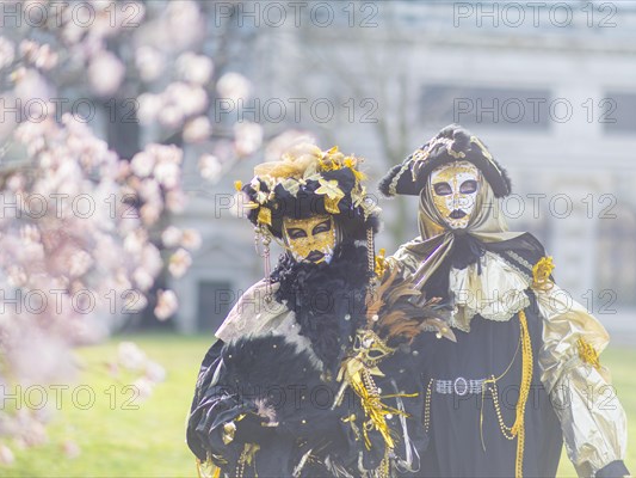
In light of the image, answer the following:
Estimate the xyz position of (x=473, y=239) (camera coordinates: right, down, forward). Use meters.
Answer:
(0.73, 0.00, 11.27)

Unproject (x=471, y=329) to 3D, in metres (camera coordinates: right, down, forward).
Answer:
(0.71, 0.42, 11.06)

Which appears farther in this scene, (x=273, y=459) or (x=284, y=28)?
(x=284, y=28)

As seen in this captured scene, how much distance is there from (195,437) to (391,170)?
202cm

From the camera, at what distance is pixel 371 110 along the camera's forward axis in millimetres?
54181

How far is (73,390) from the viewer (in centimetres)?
3055

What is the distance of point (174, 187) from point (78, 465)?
319cm

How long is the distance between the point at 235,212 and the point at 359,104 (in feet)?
131

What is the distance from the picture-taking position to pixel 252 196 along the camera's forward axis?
10525 millimetres

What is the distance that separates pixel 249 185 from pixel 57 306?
18.7 ft

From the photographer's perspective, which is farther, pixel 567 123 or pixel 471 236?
pixel 567 123

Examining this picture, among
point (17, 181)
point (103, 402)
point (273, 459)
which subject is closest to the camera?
point (273, 459)

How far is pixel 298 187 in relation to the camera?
10274 millimetres

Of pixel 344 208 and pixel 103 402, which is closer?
pixel 344 208

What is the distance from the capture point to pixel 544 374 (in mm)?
10955

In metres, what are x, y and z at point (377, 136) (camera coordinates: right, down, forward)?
(1.58, -2.70, 63.21)

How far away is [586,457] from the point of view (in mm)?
10517

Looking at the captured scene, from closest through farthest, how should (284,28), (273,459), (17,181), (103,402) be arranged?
(273,459), (17,181), (103,402), (284,28)

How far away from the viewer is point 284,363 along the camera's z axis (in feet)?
33.2

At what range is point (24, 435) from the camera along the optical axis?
14.9m

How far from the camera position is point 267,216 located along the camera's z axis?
10.4 metres

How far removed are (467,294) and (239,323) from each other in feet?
3.84

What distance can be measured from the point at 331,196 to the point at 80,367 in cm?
402
